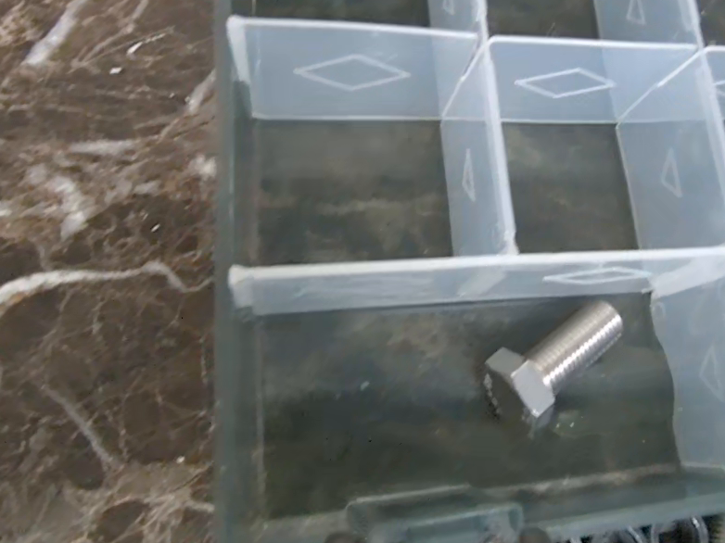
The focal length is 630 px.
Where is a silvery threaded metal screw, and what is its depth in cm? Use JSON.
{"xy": [525, 380], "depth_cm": 19.0}
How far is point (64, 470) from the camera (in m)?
0.18
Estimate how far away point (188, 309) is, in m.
0.20
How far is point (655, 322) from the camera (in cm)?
22.7
